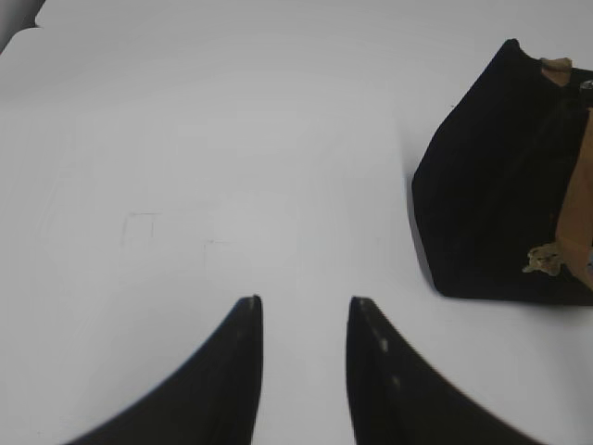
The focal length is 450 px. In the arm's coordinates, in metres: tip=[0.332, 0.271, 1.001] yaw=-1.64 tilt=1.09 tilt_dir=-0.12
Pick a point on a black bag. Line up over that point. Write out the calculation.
Black bag: at (504, 196)
Where the gripper would land: below the picture
Gap right in the picture ~ 0.170 m
Gap up in the picture ~ 0.192 m
Picture right, in the arm's axes = (cos(yaw), sin(yaw)) = (cos(-1.64), sin(-1.64)) = (-0.069, -0.998)
Picture up, in the arm's axes = (-sin(yaw), cos(yaw)) = (0.998, -0.069)
Move = gap right * picture right + gap up * picture up = 0.170 * (-0.069, -0.998) + 0.192 * (0.998, -0.069) = (0.180, -0.183) m
New position = tip + move = (0.332, 0.271) + (0.180, -0.183) = (0.512, 0.088) m
Length of the move = sqrt(0.180**2 + (-0.183)**2) = 0.257 m
Lined up already (within 0.02 m)? 0.257 >= 0.02, so no
